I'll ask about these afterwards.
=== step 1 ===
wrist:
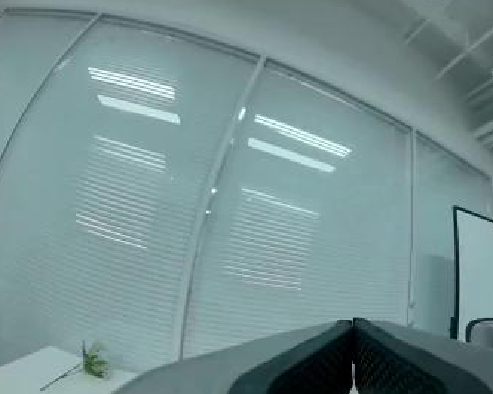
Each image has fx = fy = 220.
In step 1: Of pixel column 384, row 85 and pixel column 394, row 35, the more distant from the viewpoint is pixel column 394, row 35.
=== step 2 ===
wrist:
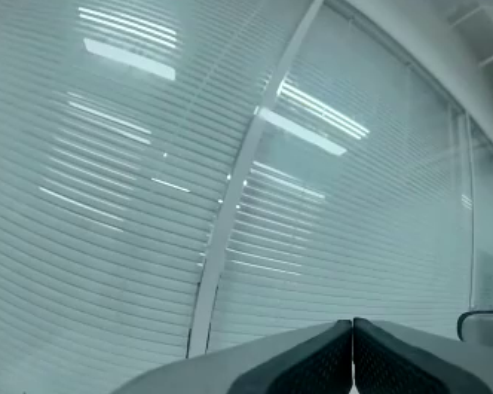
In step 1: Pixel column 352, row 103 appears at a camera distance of 123 cm.
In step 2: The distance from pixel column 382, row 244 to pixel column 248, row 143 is 49 cm.
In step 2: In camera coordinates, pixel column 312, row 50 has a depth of 68 cm.
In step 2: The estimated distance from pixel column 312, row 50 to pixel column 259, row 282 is 75 cm.
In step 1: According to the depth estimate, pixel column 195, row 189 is 100 cm from the camera.
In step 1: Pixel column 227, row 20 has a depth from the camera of 125 cm.
